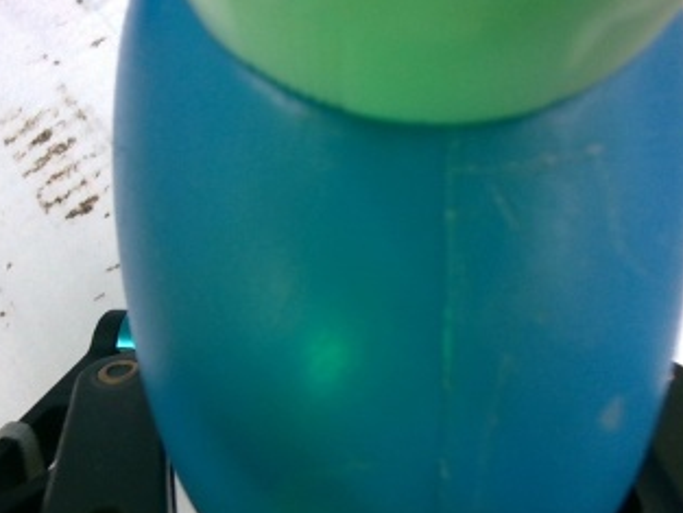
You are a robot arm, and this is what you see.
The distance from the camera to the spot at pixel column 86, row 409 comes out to 7.2 cm.
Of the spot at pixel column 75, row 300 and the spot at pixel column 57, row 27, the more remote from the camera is the spot at pixel column 57, row 27.
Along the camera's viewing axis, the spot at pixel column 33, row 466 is 7.4 cm out.
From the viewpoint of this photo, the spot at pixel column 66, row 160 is 21.4 cm away.
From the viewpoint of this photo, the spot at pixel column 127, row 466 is 6.3 cm away.
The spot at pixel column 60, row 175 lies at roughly 21.2 cm from the camera.
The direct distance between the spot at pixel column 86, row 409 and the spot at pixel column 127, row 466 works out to 1.5 cm.
